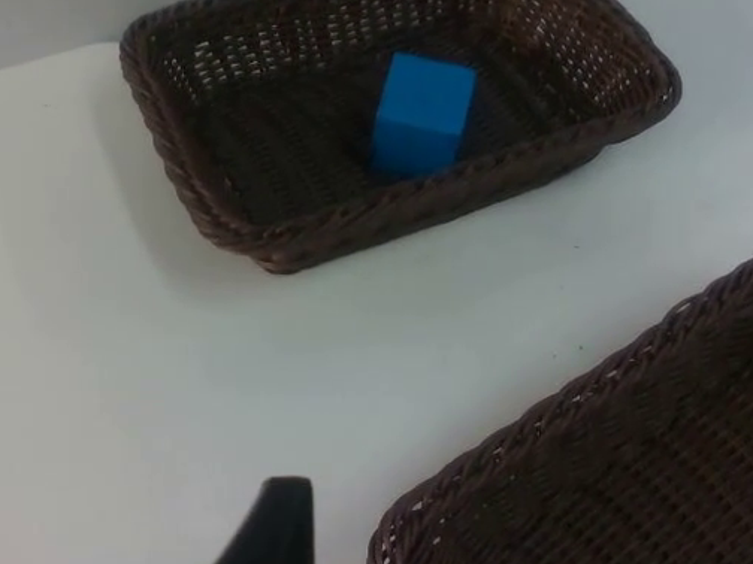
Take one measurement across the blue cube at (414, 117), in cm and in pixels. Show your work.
Real size ≈ 4.9 cm
Edges: (378, 108), (464, 130)
Size in pixels = √((464 − 378)² + (130 − 108)²) = 89 px
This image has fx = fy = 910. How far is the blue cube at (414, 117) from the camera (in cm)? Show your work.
Depth = focal length × real size ÷ size in pixels = 910 × 4.9 ÷ 89 = 50.1 cm
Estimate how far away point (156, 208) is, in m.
0.558
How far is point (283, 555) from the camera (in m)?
0.089
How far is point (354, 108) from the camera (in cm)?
58.7
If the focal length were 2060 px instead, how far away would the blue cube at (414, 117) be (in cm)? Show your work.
Depth = focal length × real size ÷ size in pixels = 2060 × 4.9 ÷ 89 = 113.4 cm
